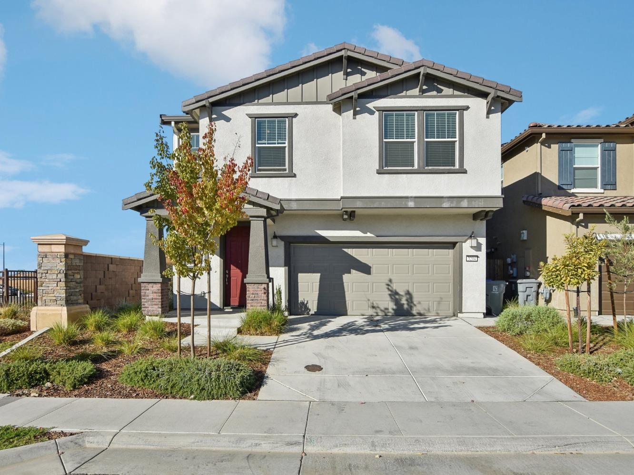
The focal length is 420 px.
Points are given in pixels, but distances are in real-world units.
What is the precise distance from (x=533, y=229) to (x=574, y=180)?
2598 millimetres

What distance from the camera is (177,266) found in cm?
721

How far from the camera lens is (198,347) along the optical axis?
27.7 feet

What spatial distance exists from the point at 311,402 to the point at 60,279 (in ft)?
24.5

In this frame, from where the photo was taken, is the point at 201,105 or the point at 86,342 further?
the point at 201,105

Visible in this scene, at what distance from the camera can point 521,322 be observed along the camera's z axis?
10.1 metres

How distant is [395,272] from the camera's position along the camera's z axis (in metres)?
12.7

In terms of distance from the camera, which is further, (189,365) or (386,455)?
(189,365)

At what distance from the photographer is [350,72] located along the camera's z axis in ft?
42.1

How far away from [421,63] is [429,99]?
38.1 inches

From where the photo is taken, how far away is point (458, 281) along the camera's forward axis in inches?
492

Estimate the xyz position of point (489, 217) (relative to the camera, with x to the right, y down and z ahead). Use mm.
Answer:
(4981, -579, 12456)

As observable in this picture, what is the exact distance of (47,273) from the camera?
1013cm

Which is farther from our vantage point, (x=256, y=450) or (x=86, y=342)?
(x=86, y=342)

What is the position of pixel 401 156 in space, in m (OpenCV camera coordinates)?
(2.35, -2.28, 11.99)

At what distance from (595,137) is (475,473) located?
1449cm

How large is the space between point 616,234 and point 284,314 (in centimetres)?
956

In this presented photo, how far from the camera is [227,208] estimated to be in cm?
717

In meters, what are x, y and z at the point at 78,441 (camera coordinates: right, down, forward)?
(-2.75, 2.35, 4.79)

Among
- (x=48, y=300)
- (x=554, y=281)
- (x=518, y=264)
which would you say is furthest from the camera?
(x=518, y=264)

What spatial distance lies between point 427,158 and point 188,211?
7400mm

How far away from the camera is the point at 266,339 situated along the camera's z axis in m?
9.37

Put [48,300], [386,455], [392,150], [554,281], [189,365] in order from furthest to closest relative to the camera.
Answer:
[392,150] > [48,300] > [554,281] > [189,365] > [386,455]
